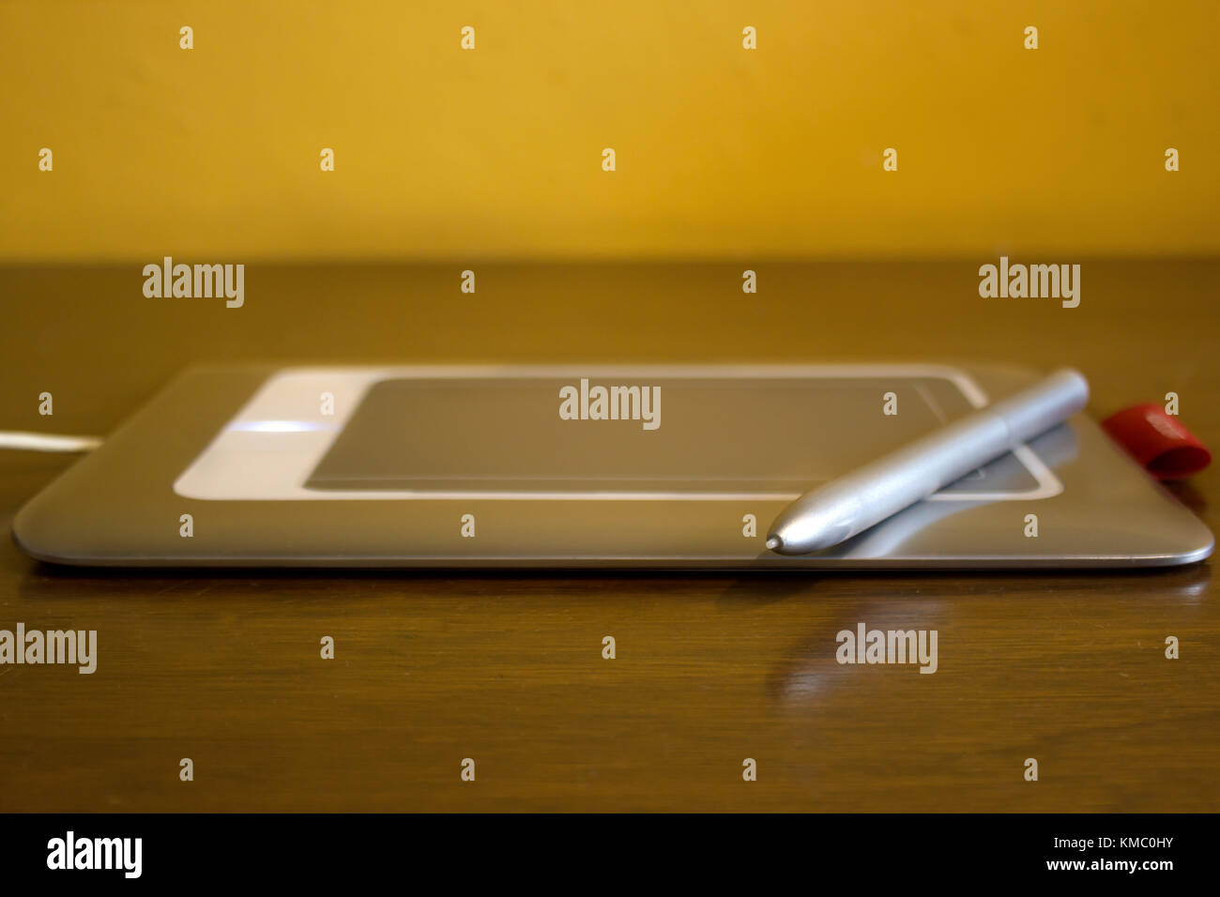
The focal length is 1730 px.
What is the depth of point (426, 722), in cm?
34.2
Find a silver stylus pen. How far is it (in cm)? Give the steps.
Pixel: (922, 465)
Endpoints: (767, 546), (1086, 382)
Size in the image = sqrt((1086 - 767)**2 + (546 - 382)**2) = 359 px
Actual size ~ 8.5 cm
Depth = focal length * actual size / size in the image = 1730 * 8.5 / 359 = 41.0 cm
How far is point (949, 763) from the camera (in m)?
0.330
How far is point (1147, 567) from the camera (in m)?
0.392
